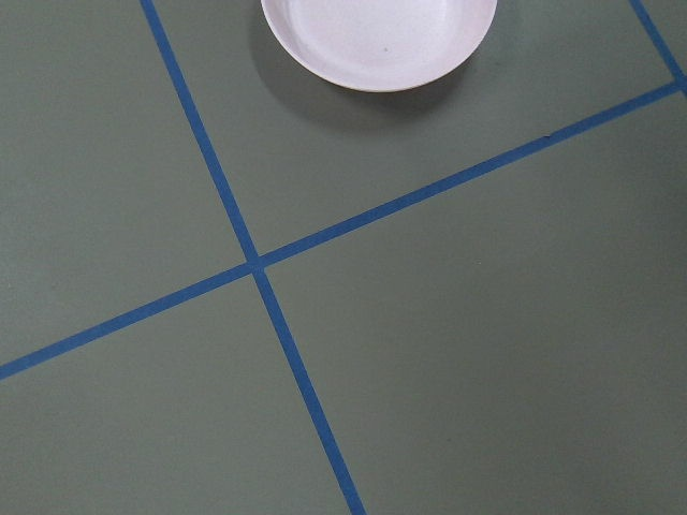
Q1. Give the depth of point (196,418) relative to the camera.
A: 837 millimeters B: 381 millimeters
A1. B

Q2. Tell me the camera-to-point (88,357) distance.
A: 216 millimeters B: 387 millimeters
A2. B

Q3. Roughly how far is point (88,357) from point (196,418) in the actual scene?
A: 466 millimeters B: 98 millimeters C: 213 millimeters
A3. B

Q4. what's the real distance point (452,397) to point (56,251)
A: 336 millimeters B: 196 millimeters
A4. A

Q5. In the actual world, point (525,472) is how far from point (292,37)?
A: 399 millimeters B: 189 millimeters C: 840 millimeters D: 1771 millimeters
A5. A

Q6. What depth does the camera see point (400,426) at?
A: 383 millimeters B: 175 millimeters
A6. A

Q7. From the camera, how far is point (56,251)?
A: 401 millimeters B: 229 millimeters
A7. A

